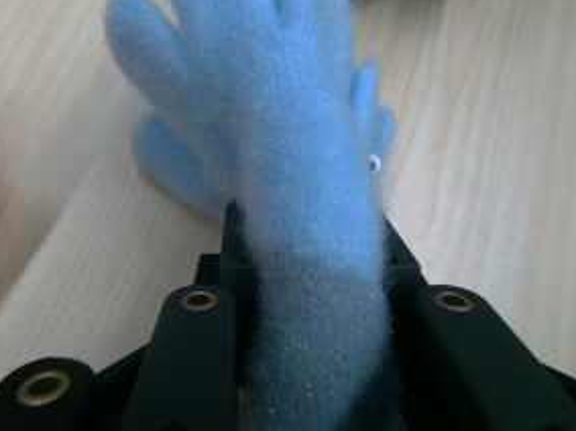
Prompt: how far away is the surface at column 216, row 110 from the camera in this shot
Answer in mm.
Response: ~85 millimetres

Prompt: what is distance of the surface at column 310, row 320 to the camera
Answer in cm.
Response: ~7.5 centimetres

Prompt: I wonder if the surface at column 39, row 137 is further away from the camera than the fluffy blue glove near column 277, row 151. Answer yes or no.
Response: Yes

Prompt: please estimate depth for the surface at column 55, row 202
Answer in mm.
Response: ~118 millimetres

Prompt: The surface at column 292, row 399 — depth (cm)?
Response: ~7.3 centimetres

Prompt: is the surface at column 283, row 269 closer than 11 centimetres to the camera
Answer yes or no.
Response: Yes

